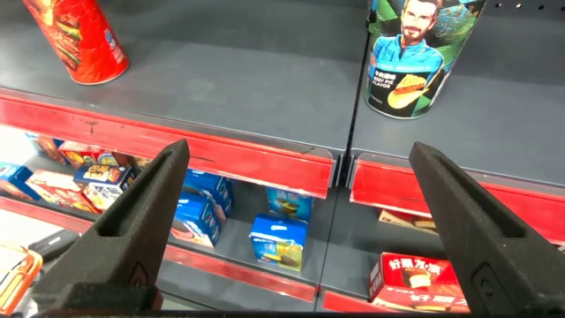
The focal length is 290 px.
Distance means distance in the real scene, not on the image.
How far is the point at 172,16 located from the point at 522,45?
1.549ft

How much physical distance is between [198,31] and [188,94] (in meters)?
0.138

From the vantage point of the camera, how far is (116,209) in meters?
0.081

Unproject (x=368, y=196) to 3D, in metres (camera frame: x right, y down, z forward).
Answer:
(0.079, 0.035, 0.262)

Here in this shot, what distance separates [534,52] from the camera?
1.111 ft

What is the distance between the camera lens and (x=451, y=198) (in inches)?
3.64

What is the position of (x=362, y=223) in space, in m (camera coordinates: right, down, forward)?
(0.186, 0.151, 0.661)

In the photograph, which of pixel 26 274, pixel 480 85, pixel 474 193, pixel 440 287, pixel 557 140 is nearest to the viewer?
pixel 474 193

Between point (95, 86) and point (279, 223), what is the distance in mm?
360

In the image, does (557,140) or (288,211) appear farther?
(288,211)

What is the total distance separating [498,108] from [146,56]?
1.326ft

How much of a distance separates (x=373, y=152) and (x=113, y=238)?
22.2cm

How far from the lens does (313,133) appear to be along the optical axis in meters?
0.273

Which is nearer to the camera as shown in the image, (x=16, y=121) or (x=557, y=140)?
(x=557, y=140)

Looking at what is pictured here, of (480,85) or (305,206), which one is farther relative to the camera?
(305,206)

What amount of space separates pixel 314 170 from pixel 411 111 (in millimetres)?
108

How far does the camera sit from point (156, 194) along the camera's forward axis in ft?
0.286

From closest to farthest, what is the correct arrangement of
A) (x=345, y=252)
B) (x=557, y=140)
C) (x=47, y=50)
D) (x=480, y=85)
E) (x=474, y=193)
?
(x=474, y=193)
(x=557, y=140)
(x=480, y=85)
(x=47, y=50)
(x=345, y=252)

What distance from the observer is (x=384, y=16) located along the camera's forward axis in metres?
0.223

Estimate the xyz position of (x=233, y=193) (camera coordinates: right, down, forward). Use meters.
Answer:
(-0.116, 0.087, 0.703)

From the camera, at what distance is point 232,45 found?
37.4 cm

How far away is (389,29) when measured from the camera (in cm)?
22.8

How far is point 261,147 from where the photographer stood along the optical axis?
272 mm
